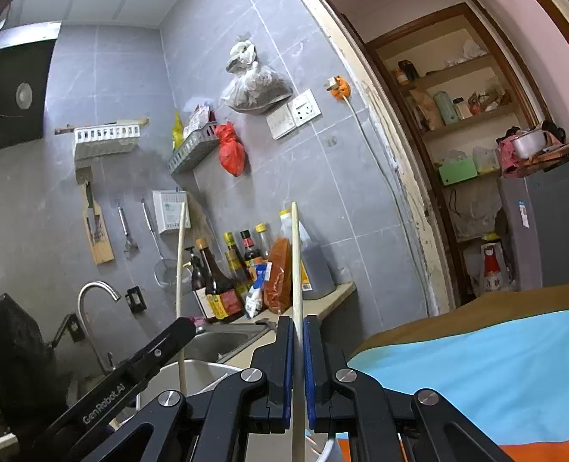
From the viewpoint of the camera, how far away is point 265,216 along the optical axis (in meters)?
0.859

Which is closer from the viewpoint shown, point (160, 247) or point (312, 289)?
point (312, 289)

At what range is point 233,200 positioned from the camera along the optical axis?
93.5cm

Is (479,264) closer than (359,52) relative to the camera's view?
No

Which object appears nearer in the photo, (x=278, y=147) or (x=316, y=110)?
(x=316, y=110)

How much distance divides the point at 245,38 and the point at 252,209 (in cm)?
63.2

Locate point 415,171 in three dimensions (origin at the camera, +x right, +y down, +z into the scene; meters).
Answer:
(0.313, -0.150, 0.577)

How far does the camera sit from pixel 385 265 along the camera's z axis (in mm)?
641

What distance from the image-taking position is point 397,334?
30.9cm

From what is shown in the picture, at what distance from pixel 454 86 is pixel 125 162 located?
6.617 feet

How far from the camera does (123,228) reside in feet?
2.591

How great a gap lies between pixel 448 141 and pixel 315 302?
158.7cm

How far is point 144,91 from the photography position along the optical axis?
96.0cm

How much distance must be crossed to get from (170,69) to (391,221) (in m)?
1.228

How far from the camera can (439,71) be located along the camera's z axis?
53.13 inches

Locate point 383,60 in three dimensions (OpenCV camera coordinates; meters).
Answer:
(0.738, -1.335, 1.629)

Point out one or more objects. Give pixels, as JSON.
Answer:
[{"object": "upright chopstick", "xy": [296, 269]}]

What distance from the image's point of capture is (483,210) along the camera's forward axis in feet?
4.573
